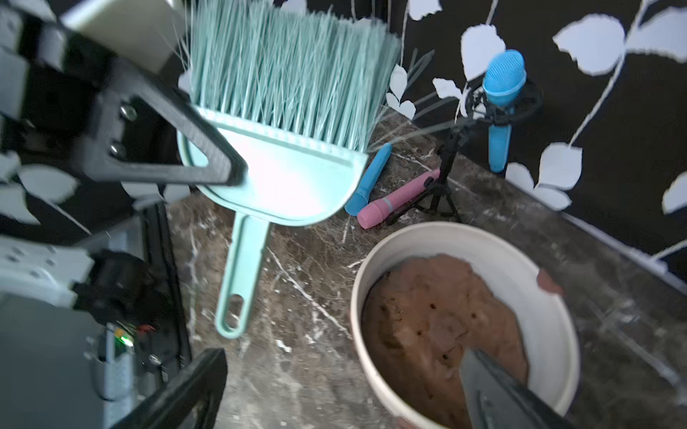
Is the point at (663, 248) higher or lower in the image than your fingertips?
higher
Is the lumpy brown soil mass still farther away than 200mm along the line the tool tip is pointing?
nope
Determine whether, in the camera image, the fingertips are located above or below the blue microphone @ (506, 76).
below
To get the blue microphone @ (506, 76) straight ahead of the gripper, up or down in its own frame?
up
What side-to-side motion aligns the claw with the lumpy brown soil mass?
right 111mm
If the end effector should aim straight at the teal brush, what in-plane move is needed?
left 30mm / up 96mm
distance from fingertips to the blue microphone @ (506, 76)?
about 385mm
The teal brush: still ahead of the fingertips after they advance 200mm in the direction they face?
nope
